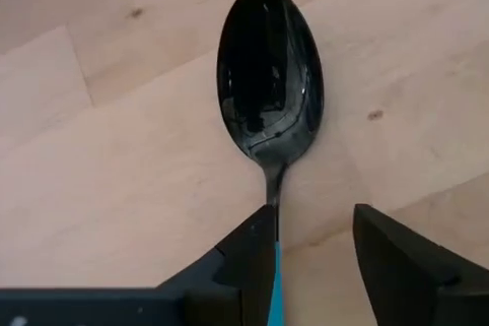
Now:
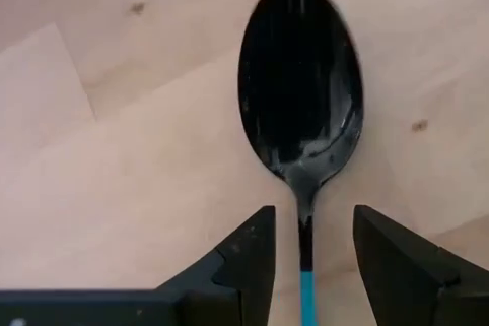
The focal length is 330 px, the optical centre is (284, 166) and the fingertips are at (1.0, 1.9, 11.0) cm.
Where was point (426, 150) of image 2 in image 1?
[382, 136]
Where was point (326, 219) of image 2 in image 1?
[292, 195]
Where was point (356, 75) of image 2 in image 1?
[317, 70]
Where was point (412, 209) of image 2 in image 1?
[370, 187]
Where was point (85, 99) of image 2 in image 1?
[85, 90]
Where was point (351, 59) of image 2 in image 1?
[311, 54]
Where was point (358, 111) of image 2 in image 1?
[319, 100]
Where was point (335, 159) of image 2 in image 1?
[299, 144]
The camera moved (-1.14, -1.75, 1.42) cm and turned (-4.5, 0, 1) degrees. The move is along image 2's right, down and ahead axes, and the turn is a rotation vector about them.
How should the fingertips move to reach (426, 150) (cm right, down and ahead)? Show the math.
Match in image 1: (382, 136)
Lens distortion: small
Without the rotation = (382, 136) rotated by (4.5, 0, -1) degrees = (382, 108)
Parallax in x = 382 - 426 = -44 px
Pixels from centre = 382 - 284 = 98 px
Depth = (focal length · move right - pixels from centre · move ahead) / parallax = (330 · (-1.14) - 98 · 1.42) / (-44) = (-376.2 - 139.16) / (-44) = -515.36 / (-44) = 11.7 cm
Right of the camera = (x - centre x) · depth / focal length = (426 - 284) · 11.7 / 330 = 5.0 cm
Down from the camera = (y - centre y) · depth / focal length = (150 - 166) · 11.7 / 330 = -0.6 cm
From the fingertips = (right, down, depth) - fingertips = (5.0, -0.6, 11.7) - (1.0, 1.9, 11.0) = (4.0, -2.5, 0.7) cm
Between the fingers? no
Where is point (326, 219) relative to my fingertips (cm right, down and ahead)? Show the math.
Match in image 1: (292, 195)
Lens distortion: small
Without the rotation = (292, 195) rotated by (4.5, 0, -1) degrees = (292, 169)
Parallax in y = 169 - 219 = -50 px
Pixels from centre = 169 - 166 = 3 px
Depth = (focal length · move down - pixels from centre · move ahead) / parallax = (330 · (-1.75) - 3 · 1.42) / (-50) = (-577.5 - 4.26) / (-50) = -581.76 / (-50) = 11.6 cm
Right of the camera = (x - centre x) · depth / focal length = (326 - 284) · 11.6 / 330 = 1.5 cm
Down from the camera = (y - centre y) · depth / focal length = (219 - 166) · 11.6 / 330 = 1.9 cm
From the fingertips = (right, down, depth) - fingertips = (1.5, 1.9, 11.6) - (1.0, 1.9, 11.0) = (0.5, 0.0, 0.6) cm
Between the fingers? maybe
